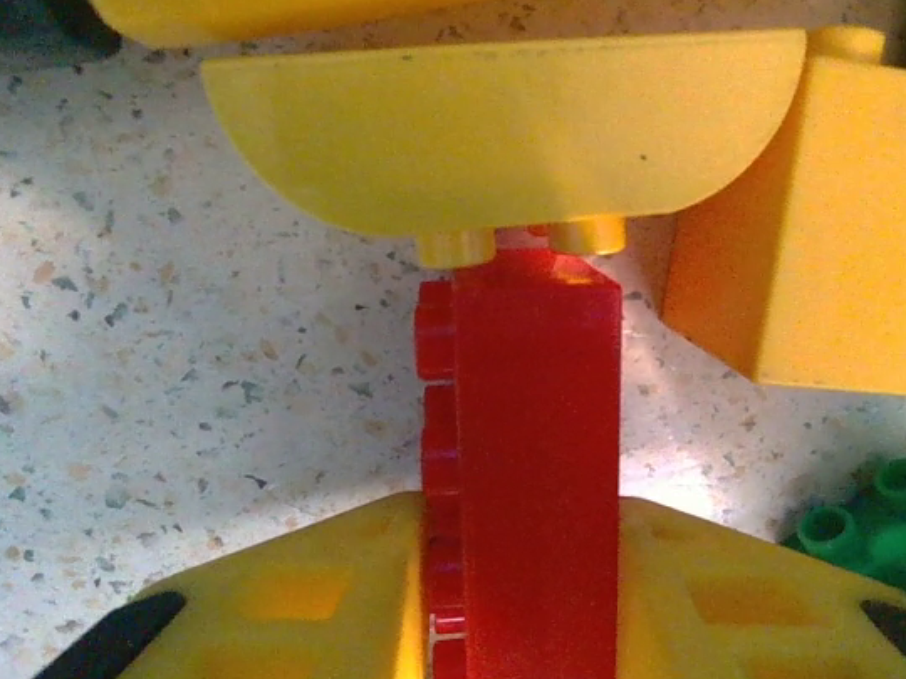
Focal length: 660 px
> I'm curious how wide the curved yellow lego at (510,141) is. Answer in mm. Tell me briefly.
About 19 millimetres.
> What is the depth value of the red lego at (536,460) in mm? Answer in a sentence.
It's 74 millimetres away.
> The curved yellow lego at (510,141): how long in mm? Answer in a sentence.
It's about 56 millimetres long.
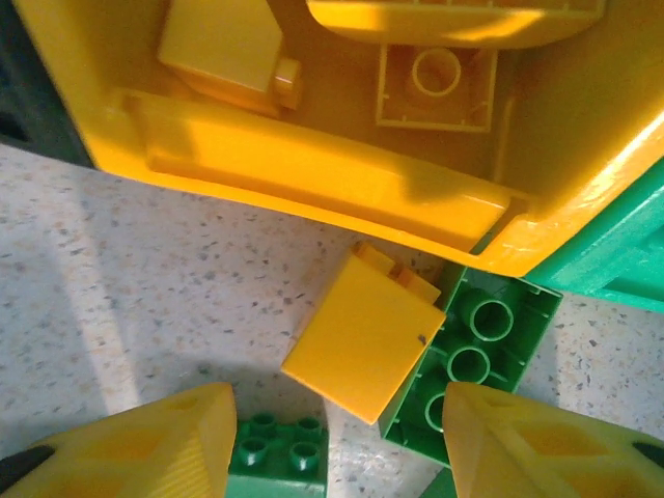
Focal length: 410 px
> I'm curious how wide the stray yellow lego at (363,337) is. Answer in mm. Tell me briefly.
About 32 millimetres.
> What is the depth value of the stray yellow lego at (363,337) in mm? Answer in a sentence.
It's 113 millimetres away.
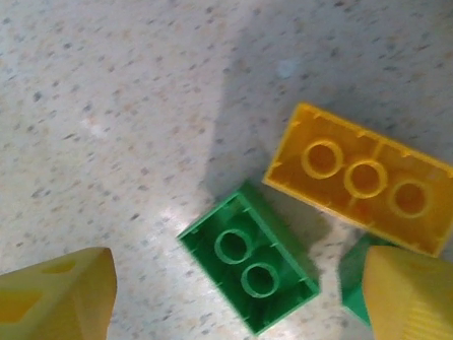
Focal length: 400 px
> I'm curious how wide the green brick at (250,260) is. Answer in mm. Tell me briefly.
About 47 millimetres.
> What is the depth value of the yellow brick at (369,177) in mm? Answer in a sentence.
It's 140 millimetres away.
